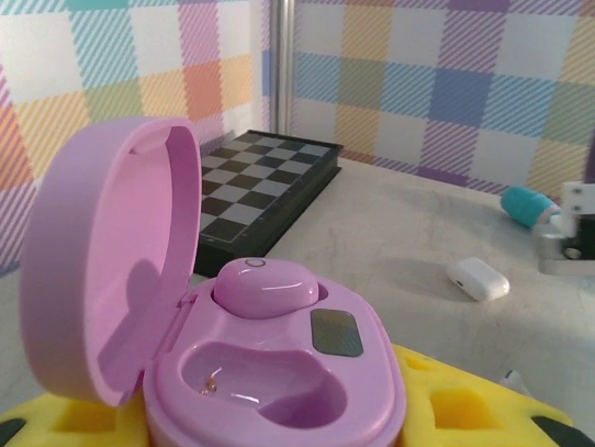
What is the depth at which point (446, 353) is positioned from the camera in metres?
0.39

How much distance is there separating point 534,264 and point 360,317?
0.50 m

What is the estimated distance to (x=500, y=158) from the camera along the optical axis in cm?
73.0

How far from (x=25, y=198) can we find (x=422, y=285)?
0.46 meters

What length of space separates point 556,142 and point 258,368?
746mm

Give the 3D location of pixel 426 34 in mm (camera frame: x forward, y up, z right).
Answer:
(708, 310, 211)

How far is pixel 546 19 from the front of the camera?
0.62m

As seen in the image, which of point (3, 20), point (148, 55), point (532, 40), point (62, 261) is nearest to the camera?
point (62, 261)

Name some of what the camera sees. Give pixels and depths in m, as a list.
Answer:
- purple charging case [279,395]: 0.067 m

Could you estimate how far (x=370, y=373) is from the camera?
0.220ft

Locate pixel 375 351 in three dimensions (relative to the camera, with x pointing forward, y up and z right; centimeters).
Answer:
(7.3, -2.1, 1.3)

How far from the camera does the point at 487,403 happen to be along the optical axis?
6.8cm

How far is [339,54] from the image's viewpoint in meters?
0.80

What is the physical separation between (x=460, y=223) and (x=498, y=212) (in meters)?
0.08

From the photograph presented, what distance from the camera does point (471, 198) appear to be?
0.66 meters

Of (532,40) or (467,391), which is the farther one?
(532,40)

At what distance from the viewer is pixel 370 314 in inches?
3.40

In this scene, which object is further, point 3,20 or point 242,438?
point 3,20
